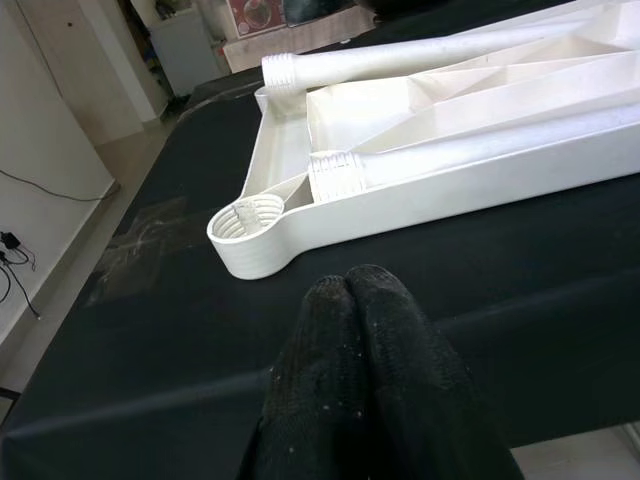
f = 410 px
Query: Compute the depth difference, the surface at 288,110 minus the surface at 593,242.
Result: 26.2 cm.
Query: depth of the surface at 574,75 relative to the surface at 543,390, how much more
Result: 12.0 cm.
Query: Compute the norm of the vector from the surface at 574,75 to the surface at 421,264.
Result: 22.5 cm.
Query: please estimate depth for the surface at 421,264
Result: 24.0 cm.
Query: Estimate, in the real 3D scene, the distance from the surface at 543,390 to the surface at 318,297.
Result: 18.6 cm.
